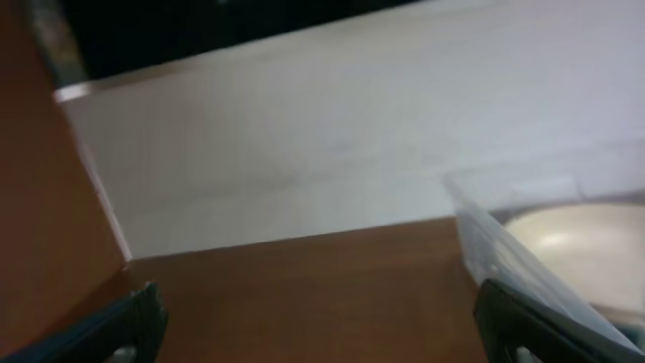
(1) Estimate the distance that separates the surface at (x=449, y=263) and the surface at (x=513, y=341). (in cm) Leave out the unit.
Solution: 43.7
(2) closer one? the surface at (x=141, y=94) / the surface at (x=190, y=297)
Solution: surface at (x=190, y=297)
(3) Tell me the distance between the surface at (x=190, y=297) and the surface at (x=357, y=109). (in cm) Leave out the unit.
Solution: 43.0
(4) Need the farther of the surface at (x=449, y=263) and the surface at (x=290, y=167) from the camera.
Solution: surface at (x=290, y=167)
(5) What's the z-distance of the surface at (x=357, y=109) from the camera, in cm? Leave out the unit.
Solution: 59.2
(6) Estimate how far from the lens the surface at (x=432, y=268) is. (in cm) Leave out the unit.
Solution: 48.0
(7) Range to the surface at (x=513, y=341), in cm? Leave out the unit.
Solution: 8.0
